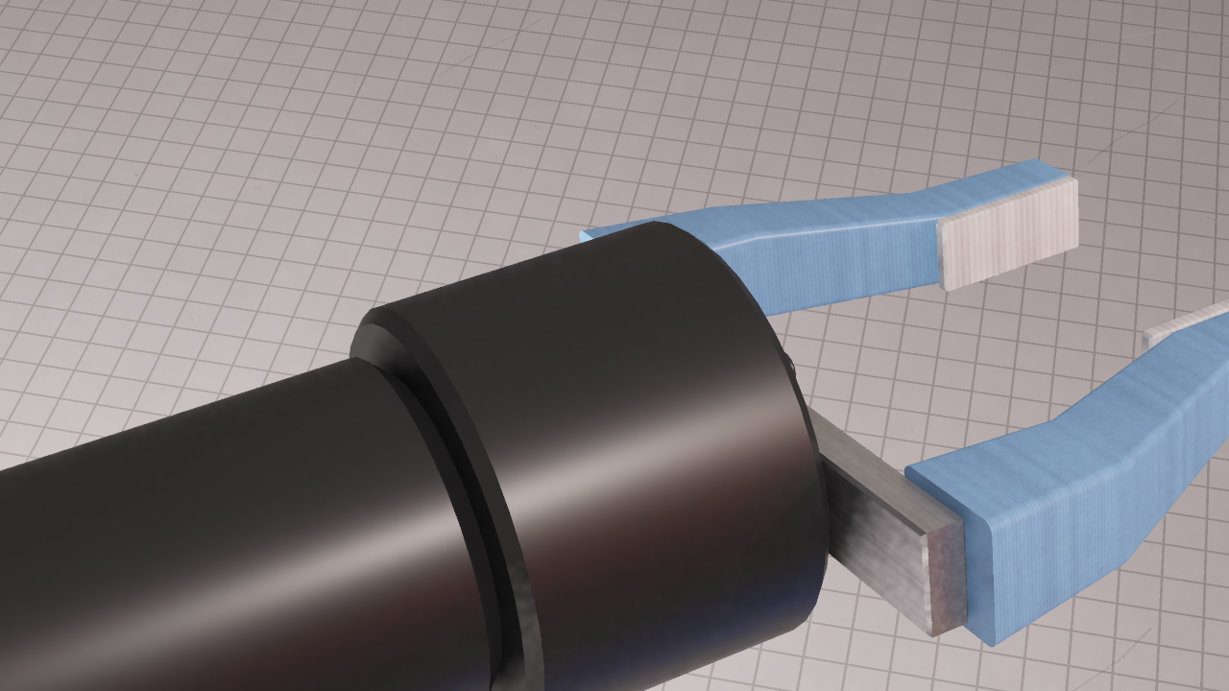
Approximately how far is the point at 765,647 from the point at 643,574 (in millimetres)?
477

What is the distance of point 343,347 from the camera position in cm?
81.4

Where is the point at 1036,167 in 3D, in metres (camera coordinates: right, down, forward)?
(0.067, -0.028, 0.332)

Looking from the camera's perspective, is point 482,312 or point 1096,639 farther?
point 1096,639

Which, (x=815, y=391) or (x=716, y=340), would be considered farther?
(x=815, y=391)

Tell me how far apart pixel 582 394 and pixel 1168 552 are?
538 millimetres

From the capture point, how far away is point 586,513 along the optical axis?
0.243m

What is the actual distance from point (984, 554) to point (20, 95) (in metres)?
0.755

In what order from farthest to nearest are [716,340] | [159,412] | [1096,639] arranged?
[159,412] → [1096,639] → [716,340]

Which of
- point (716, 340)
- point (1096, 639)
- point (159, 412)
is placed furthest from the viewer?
point (159, 412)

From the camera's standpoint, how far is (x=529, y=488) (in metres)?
0.241

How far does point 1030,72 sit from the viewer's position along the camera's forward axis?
922mm

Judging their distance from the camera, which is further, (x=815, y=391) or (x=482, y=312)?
(x=815, y=391)

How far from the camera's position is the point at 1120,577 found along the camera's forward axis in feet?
2.410

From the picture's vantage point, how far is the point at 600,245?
0.882ft

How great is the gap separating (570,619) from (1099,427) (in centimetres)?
6.9

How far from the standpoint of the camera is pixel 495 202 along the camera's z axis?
869 mm

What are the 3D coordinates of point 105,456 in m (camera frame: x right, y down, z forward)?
(-0.059, 0.013, 0.243)

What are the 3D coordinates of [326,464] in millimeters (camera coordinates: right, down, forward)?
(-33, 14, 242)

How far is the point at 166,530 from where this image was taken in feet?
0.769

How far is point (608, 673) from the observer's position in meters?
0.254

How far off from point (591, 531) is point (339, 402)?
0.112ft

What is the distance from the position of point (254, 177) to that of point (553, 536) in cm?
66.2
